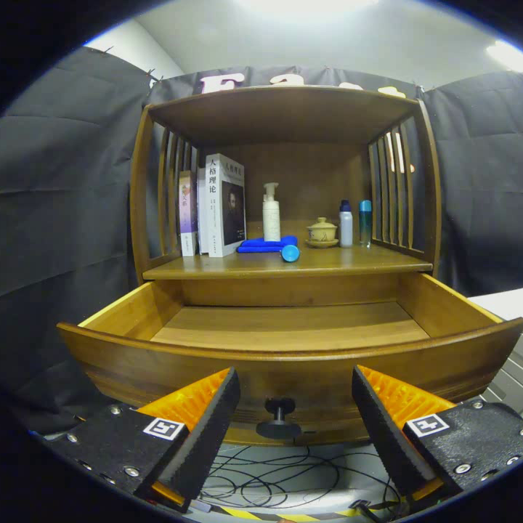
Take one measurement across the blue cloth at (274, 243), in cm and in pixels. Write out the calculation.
True span ≈ 14.4 cm
Edge pixels: (238, 247), (297, 242)
Span in the image = √((297 − 238)² + (247 − 242)²) = 59 px
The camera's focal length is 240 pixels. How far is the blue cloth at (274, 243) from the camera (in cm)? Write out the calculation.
Distance from the camera = focal length × true span ÷ span in the image = 240 × 14.4 ÷ 59 = 58.6 cm
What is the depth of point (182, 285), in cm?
48.7
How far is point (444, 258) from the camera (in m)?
1.039
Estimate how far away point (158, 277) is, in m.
0.378
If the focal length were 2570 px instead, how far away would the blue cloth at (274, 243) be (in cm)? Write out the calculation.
Distance from the camera = focal length × true span ÷ span in the image = 2570 × 14.4 ÷ 59 = 627.3 cm
